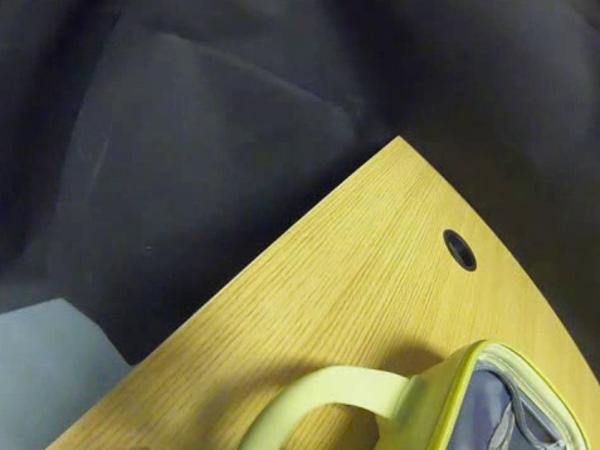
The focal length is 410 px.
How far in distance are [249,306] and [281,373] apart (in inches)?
1.74

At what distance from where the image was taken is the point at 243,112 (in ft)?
1.659

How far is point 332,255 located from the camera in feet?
0.900

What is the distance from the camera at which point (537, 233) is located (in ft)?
1.599

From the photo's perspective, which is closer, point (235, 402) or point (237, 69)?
point (235, 402)

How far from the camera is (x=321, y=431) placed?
167 millimetres

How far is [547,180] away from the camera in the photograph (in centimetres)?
44.1

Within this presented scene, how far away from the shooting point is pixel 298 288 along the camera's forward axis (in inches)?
9.22

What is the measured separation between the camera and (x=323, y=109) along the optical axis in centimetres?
51.6

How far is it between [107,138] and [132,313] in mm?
320

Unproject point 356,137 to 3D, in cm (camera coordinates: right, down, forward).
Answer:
(7.9, -13.8, 53.7)

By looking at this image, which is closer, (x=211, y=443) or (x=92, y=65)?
(x=211, y=443)

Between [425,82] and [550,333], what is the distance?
15.76 inches

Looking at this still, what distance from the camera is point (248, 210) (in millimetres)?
561

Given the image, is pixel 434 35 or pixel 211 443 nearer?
pixel 211 443

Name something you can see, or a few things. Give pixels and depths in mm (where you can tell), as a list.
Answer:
- small yellow-green suitcase [453, 433]
- tabletop [459, 248]: 408 mm
- wooden table [328, 306]: 238 mm

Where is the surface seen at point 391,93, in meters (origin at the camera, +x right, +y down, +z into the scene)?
(0.122, -0.199, 0.492)
